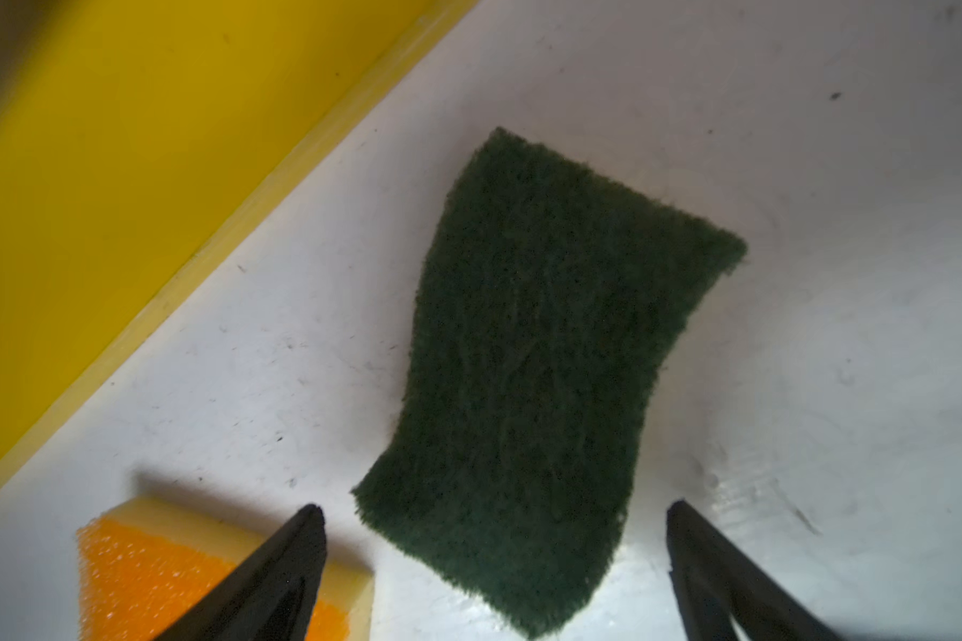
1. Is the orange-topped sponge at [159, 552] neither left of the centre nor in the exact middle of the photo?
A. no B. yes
A
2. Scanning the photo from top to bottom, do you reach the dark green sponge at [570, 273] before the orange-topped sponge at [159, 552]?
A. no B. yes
B
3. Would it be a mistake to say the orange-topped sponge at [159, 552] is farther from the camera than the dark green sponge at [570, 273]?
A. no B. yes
A
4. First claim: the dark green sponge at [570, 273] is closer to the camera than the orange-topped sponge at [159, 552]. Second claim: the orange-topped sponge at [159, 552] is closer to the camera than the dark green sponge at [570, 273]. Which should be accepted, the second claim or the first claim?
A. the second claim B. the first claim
B
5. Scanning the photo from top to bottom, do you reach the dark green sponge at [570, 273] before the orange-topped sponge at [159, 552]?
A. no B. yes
B
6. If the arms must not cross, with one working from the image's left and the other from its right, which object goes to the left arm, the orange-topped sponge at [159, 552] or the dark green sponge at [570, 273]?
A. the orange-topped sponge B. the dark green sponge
A
